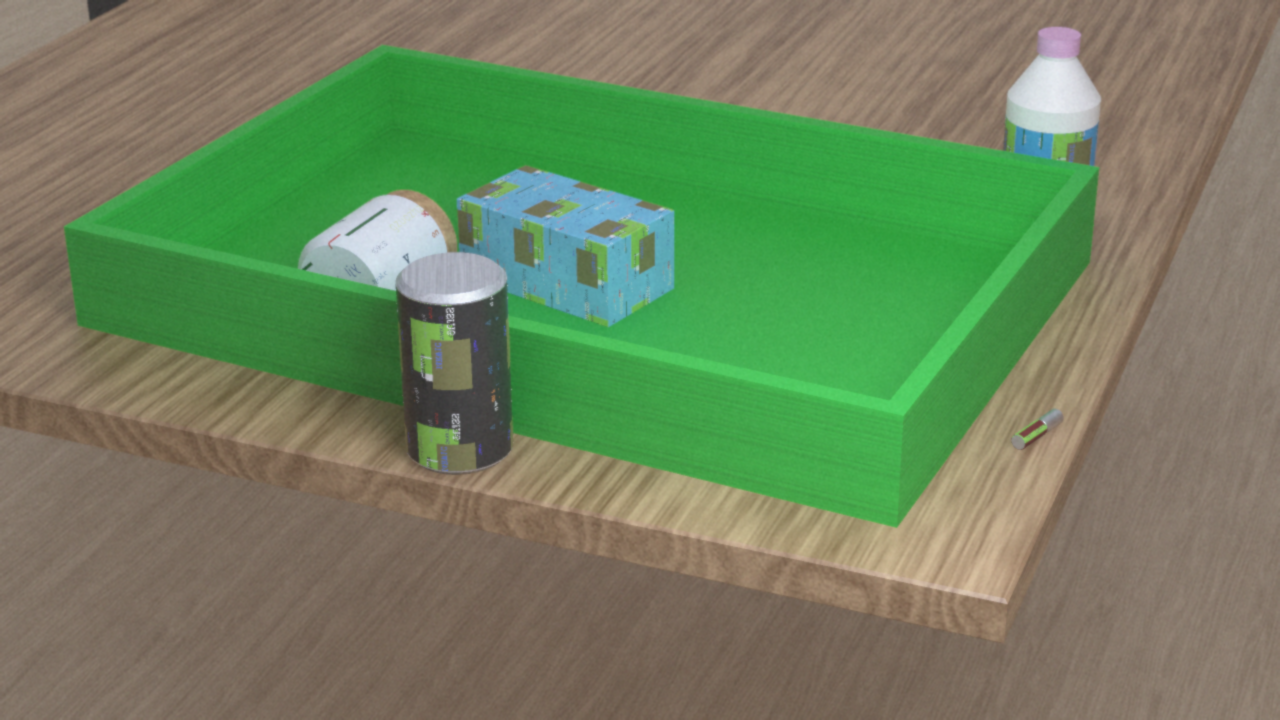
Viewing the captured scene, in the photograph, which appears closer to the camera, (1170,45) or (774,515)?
(774,515)

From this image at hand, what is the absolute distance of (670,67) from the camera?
1950 millimetres

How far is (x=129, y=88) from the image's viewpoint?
191.3cm

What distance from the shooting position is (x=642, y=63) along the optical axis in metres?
1.960

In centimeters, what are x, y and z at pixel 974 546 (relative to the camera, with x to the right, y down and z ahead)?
(19.2, 10.7, 125.1)

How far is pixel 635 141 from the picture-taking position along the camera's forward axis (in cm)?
170.1

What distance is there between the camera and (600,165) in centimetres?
172.5

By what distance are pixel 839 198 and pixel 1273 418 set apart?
3.981ft

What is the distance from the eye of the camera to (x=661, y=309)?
1516 mm

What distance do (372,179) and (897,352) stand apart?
0.486 meters

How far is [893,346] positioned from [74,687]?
43.00 inches

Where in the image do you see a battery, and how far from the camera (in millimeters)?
[1037,429], 1352 millimeters

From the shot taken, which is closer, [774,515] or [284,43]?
[774,515]

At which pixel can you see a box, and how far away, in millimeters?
(571, 243), 1482 millimeters

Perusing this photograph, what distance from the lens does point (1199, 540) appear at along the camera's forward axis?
2.422 m

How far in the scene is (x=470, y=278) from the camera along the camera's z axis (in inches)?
50.67

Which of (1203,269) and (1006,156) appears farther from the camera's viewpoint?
(1203,269)

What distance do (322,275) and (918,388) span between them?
0.397 metres

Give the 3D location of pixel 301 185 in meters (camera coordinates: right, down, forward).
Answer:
(-0.263, -0.136, 1.698)
